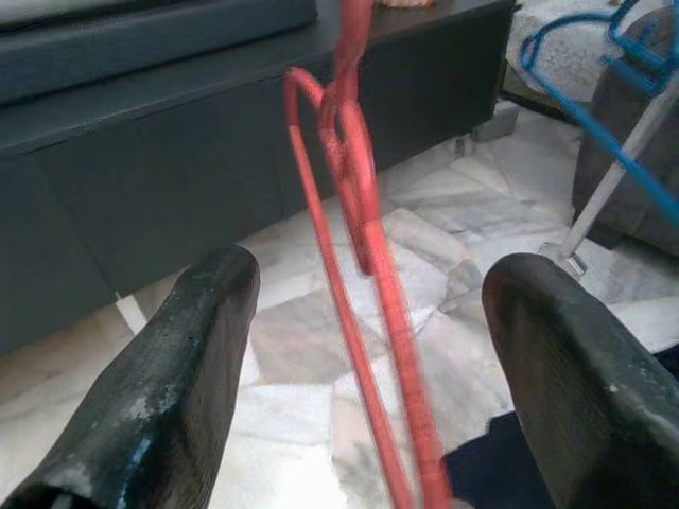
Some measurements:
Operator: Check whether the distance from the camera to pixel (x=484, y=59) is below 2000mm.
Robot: Yes.
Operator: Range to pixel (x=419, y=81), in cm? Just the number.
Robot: 90.0
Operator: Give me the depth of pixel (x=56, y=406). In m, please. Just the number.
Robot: 0.803
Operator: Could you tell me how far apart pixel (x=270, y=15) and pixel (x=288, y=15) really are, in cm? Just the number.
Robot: 3.9
